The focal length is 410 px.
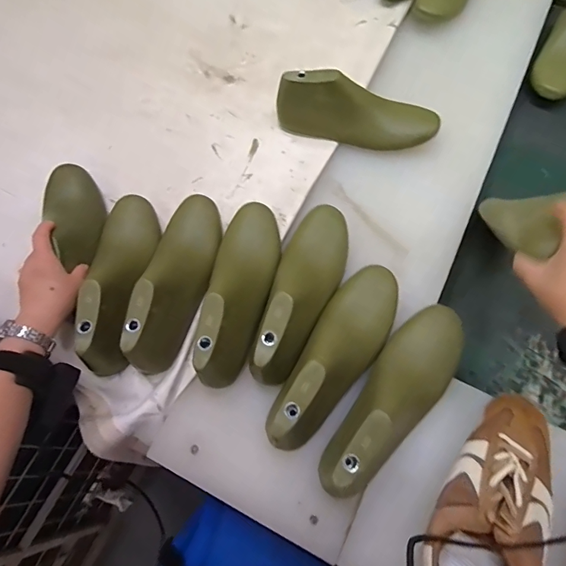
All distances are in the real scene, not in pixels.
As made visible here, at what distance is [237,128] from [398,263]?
0.352 metres

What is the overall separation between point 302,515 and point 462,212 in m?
0.455

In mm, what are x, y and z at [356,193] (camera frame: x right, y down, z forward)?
(108, -133, 600)

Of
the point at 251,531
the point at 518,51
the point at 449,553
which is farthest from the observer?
the point at 518,51

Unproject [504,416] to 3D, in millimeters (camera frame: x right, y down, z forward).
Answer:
(244, 148, 448)

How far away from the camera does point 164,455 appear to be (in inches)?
18.58

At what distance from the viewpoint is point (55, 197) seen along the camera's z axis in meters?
0.601

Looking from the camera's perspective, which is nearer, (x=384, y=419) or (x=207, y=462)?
(x=384, y=419)

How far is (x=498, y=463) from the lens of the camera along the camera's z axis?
1.352 feet

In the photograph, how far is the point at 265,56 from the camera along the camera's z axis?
0.753 meters

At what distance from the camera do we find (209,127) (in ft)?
2.247

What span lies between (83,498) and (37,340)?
0.609 metres

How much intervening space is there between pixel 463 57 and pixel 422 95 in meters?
0.121

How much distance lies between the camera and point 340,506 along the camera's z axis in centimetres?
44.8

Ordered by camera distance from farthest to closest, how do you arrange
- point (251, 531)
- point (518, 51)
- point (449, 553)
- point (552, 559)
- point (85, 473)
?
point (85, 473) → point (518, 51) → point (251, 531) → point (449, 553) → point (552, 559)

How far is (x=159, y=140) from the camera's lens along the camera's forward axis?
2.374 feet

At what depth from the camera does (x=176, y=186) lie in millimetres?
638

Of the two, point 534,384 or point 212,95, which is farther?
point 212,95

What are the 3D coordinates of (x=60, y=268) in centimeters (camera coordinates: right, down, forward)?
(-26.7, -1.7, 48.6)

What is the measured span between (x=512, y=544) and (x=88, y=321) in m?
0.482

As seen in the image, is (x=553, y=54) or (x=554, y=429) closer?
(x=554, y=429)

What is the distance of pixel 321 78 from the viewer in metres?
0.593

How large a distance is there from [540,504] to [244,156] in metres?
0.587
